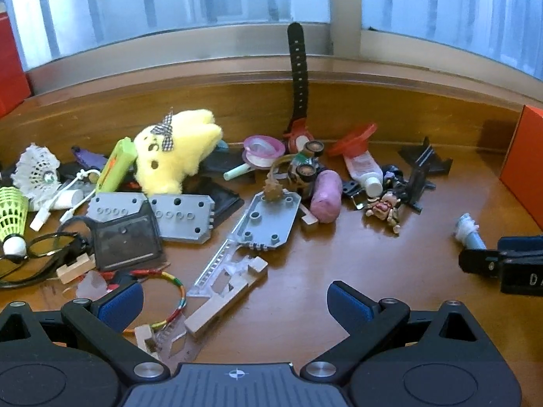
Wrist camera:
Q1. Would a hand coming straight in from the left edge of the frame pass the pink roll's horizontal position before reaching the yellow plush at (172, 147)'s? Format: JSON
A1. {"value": "no"}

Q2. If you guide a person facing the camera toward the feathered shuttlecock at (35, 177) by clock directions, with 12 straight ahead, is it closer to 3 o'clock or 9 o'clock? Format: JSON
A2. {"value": "3 o'clock"}

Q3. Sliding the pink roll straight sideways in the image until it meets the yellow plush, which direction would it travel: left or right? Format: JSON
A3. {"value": "left"}

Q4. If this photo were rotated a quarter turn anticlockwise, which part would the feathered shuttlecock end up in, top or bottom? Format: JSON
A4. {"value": "bottom"}

